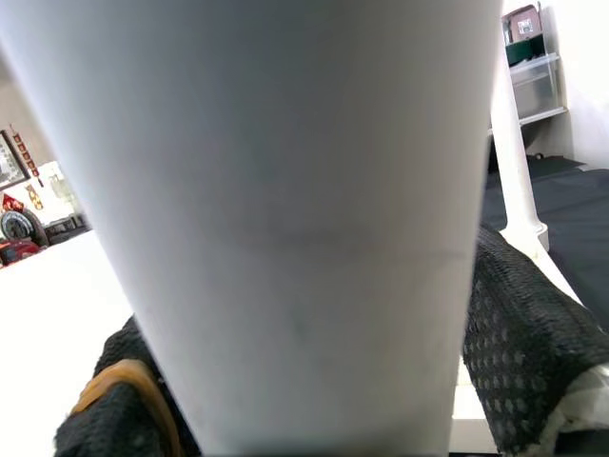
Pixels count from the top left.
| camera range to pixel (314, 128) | 4.3 cm |
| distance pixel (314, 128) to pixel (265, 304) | 2.4 cm |
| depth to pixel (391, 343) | 5.7 cm |
